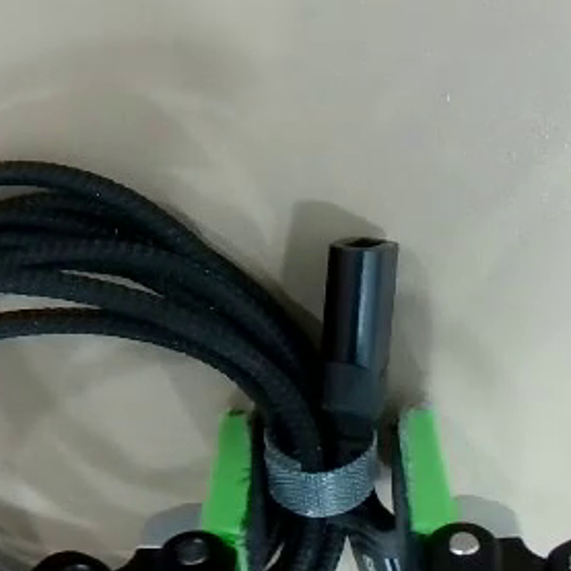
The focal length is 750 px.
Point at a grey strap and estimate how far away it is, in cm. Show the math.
Pixel: (330, 491)
Endpoints: (269, 476), (374, 480)
Size in pixels = sqrt((374 - 269)^2 + (480 - 476)^2) = 105 px
True size: about 2.1 cm
Depth = focal length * true size / size in pixels = 750 * 2.1 / 105 = 15.0 cm
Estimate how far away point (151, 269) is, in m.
0.13
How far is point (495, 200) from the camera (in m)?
0.14
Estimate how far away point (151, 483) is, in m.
0.16
